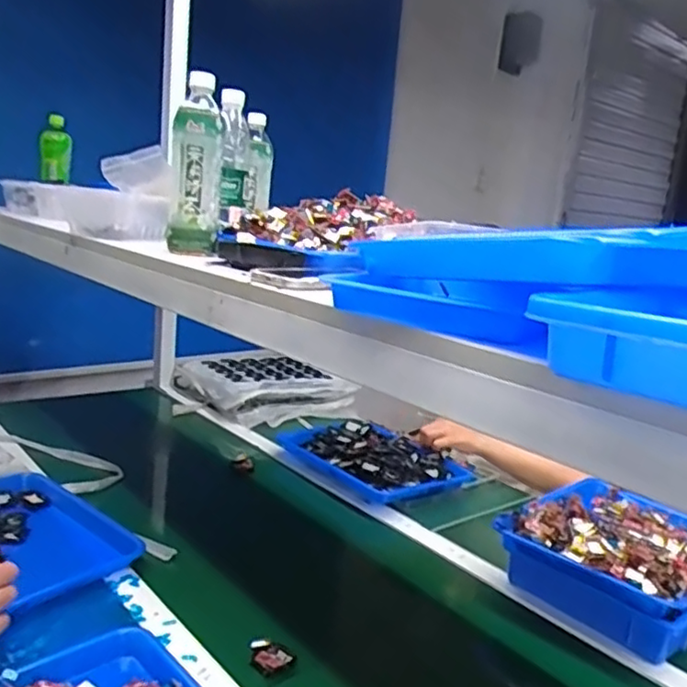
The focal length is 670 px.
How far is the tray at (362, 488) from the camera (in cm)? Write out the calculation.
Opposite edges: (278, 435), (473, 476)
Actual size ≈ 39.3 cm
Size in the image = √((473 − 278)² + (476 − 435)²) = 199 px
Depth = focal length × actual size ÷ size in the image = 670 × 39.3 ÷ 199 = 132.3 cm
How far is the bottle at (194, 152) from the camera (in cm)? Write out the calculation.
Opposite edges: (203, 71), (190, 255)
Actual size ≈ 23.0 cm
Size in the image = √((203 − 190)² + (255 − 71)²) = 184 px
Depth = focal length × actual size ÷ size in the image = 670 × 23.0 ÷ 184 = 83.8 cm
